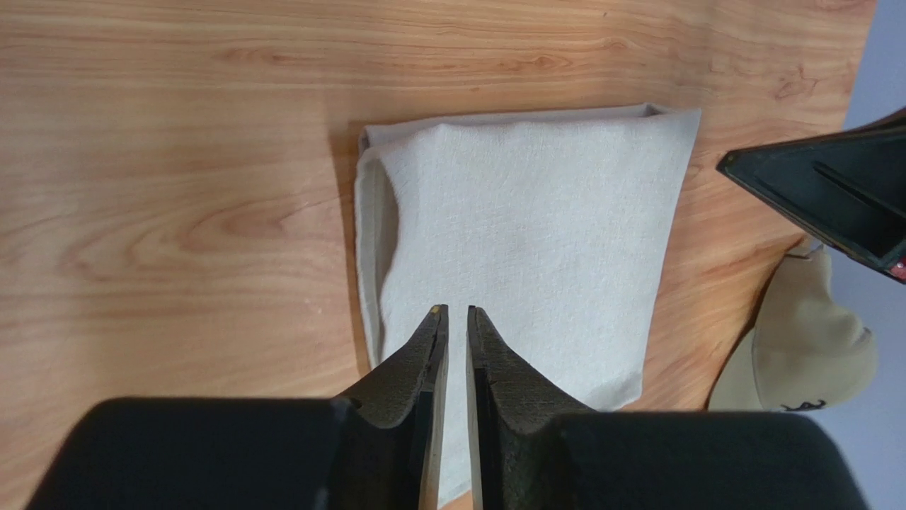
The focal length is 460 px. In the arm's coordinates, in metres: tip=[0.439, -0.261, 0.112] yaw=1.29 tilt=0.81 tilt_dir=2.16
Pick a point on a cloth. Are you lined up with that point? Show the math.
Cloth: at (517, 202)
Spot straight below the gripper: (348, 251)
Gap right in the picture: about 0.107 m
Gap up in the picture: about 0.015 m
Picture right, in the arm's axes = (cos(yaw), sin(yaw)) = (cos(1.29), sin(1.29)) = (0.277, 0.961)
Picture up, in the arm's axes = (-sin(yaw), cos(yaw)) = (-0.961, 0.277)
Move = gap right * picture right + gap up * picture up = 0.107 * (0.277, 0.961) + 0.015 * (-0.961, 0.277) = (0.015, 0.107) m
Target = tip + move = (0.439, -0.261) + (0.015, 0.107) = (0.454, -0.154) m
Distance to move = sqrt(0.015^2 + 0.107^2) = 0.108 m
Lined up (within 0.02 m)? 0.108 >= 0.02, so no
